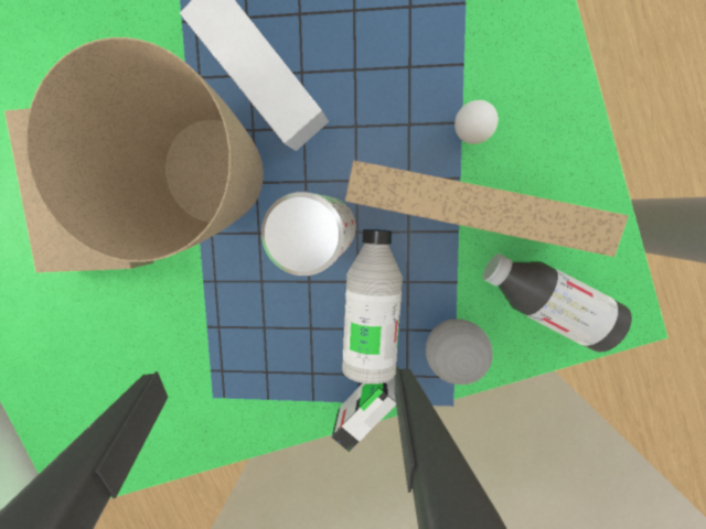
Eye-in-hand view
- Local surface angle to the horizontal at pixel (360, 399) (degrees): 89°
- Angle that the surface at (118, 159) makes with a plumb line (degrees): 11°
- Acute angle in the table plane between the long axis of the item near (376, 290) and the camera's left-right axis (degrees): 87°
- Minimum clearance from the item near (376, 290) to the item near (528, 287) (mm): 82 mm
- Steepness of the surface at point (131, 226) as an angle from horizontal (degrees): 80°
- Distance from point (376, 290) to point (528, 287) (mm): 144 mm
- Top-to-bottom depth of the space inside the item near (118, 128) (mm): 136 mm
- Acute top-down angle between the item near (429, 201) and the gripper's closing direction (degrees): 13°
